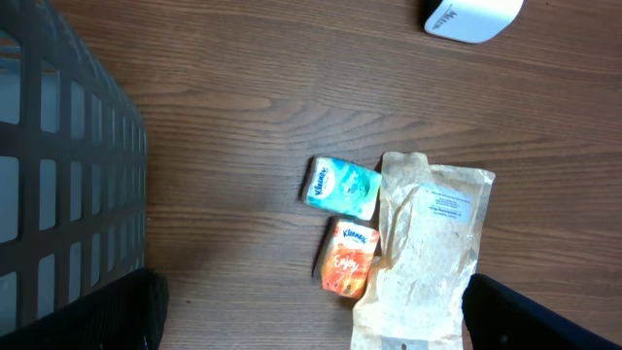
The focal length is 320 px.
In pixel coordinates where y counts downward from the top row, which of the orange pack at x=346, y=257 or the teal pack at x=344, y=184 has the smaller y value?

the teal pack

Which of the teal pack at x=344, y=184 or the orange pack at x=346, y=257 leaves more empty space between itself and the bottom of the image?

the teal pack

